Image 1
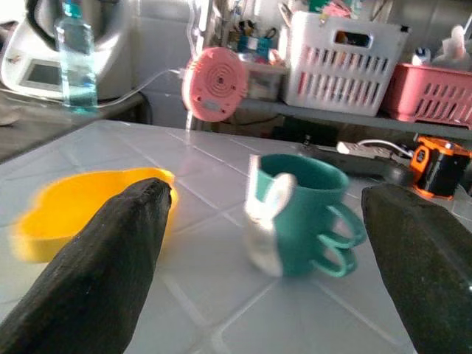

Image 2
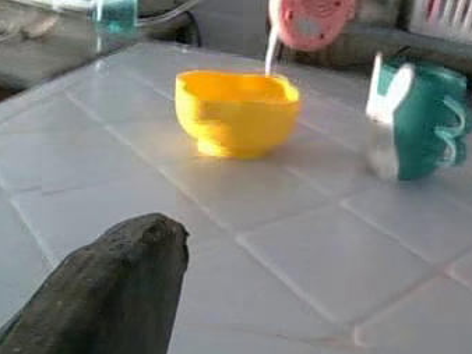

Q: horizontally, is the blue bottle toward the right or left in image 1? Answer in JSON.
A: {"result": "left"}
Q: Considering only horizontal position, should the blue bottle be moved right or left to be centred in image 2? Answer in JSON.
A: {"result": "right"}
